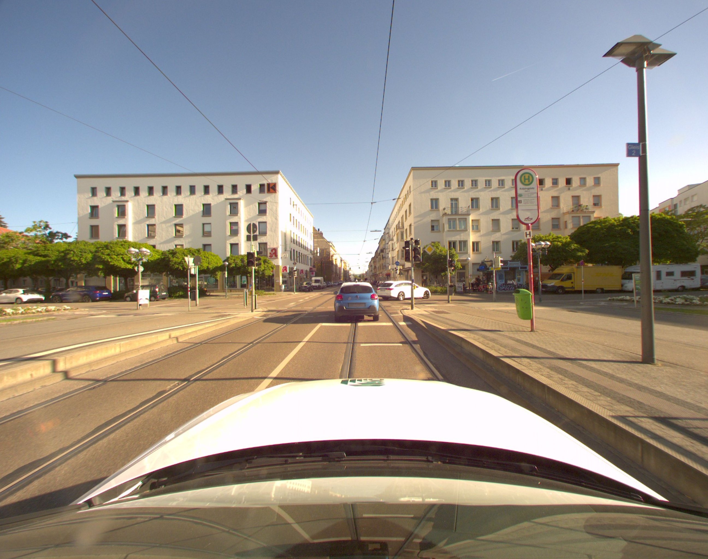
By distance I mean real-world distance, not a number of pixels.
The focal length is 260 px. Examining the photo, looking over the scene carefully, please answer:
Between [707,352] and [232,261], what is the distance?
31525 millimetres

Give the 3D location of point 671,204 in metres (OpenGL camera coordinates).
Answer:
(69.69, 16.25, -59.07)

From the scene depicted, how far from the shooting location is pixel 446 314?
450 inches

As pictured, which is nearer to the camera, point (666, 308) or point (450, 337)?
point (450, 337)

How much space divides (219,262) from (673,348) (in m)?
36.2

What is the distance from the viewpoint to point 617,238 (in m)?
28.2

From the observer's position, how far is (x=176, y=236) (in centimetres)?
3938

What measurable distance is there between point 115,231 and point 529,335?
52.8 meters

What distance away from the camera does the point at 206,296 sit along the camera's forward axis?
3275cm

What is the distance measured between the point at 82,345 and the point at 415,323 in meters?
8.32

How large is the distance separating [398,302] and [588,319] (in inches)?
409

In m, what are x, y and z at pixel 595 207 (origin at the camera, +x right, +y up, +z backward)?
(34.66, 10.24, -38.88)

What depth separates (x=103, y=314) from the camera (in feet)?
48.1

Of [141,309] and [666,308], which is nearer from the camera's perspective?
[666,308]

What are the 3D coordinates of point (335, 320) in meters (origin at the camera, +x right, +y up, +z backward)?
(-0.87, -1.53, -9.76)

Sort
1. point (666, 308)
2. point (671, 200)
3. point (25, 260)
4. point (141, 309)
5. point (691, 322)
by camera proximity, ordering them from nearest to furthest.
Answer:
1. point (691, 322)
2. point (666, 308)
3. point (141, 309)
4. point (25, 260)
5. point (671, 200)

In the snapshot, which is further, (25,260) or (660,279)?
(25,260)

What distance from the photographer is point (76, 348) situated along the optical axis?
5008 millimetres

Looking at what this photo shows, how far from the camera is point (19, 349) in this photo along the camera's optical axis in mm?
5364

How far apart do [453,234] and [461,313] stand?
29322mm

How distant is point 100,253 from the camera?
2664 centimetres

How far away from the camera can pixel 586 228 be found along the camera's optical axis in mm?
30803

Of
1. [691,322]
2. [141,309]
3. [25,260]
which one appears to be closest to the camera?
[691,322]
